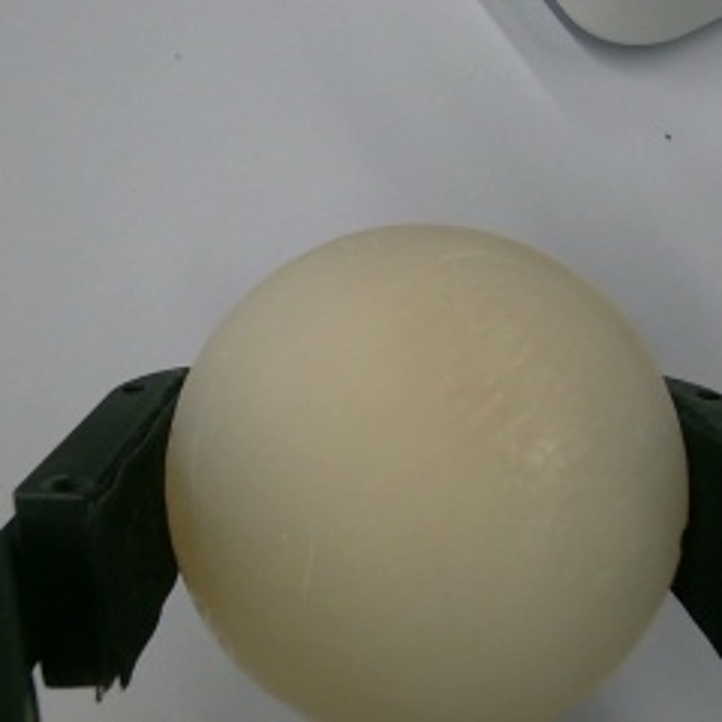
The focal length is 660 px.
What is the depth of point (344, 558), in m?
0.067
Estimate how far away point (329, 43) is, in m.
0.188
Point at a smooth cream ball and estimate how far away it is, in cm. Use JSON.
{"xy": [428, 479], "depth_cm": 6.7}
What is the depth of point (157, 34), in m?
0.195
